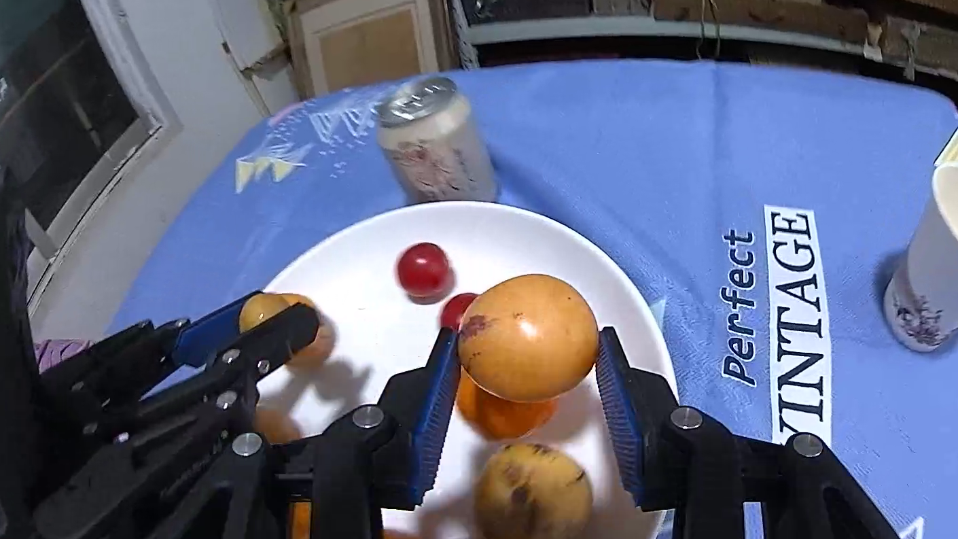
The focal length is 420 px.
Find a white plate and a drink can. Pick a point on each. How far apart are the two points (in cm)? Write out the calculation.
White plate: at (490, 242), depth ≈ 23.7 cm
Drink can: at (426, 132), depth ≈ 23.2 cm
Gap in the image plane ≈ 7.4 cm
Depth gap = 23.7 - 23.2 = 0.5 cm
Straight-line distance = √(gap in the image plane² + depth gap²) = √(7.4² + 0.5²) = 7.4 cm
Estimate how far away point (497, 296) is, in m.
0.115
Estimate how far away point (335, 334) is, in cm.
23.1
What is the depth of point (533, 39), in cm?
114.3
